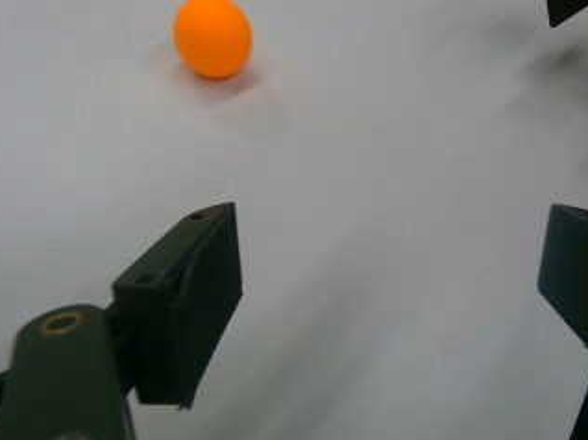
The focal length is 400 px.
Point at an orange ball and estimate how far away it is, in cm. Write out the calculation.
Location: (211, 28)
Edge pixels: (174, 38), (252, 38)
Size in the image = 252 - 174 = 78 px
Real size ≈ 3.9 cm
Depth = focal length × real size / size in the image = 400 × 3.9 / 78 = 20.0 cm
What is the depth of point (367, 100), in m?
0.24
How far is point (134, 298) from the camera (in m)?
0.07
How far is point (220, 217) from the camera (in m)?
0.09
